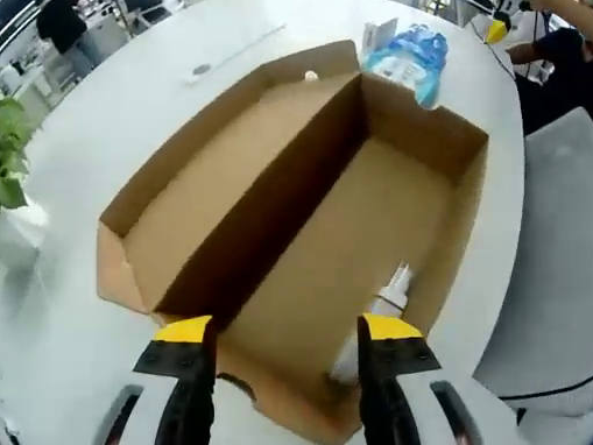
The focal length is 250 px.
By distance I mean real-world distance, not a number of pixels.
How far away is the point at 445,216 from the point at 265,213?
0.195 m

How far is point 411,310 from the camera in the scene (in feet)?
0.572

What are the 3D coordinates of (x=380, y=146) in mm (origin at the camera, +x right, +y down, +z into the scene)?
(105, -94, 284)

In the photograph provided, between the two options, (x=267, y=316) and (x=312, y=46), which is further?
(x=312, y=46)

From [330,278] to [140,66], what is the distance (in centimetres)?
65.7

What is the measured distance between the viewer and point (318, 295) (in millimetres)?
222

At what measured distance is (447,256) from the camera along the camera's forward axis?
0.168 m

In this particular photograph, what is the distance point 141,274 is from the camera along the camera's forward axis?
0.168 m

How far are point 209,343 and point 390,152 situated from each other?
0.913ft

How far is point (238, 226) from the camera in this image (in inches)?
7.05

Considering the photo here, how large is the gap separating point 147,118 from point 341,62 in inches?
13.13

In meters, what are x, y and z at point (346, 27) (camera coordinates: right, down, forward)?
(0.123, -0.451, 0.432)

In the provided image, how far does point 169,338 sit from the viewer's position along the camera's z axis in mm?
84

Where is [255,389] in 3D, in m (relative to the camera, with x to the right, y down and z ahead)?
(-0.025, 0.108, 0.130)

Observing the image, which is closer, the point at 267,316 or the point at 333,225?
the point at 267,316

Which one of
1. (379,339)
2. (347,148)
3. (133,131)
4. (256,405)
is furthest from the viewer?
(133,131)

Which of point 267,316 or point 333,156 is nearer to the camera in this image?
point 267,316

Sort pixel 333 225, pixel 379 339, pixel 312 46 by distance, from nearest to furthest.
pixel 379 339, pixel 333 225, pixel 312 46

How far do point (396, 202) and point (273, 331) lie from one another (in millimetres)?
183

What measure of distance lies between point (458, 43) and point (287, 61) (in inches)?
21.26

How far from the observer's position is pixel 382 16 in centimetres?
46.7

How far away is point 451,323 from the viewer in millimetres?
201

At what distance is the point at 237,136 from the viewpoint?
26.0 cm
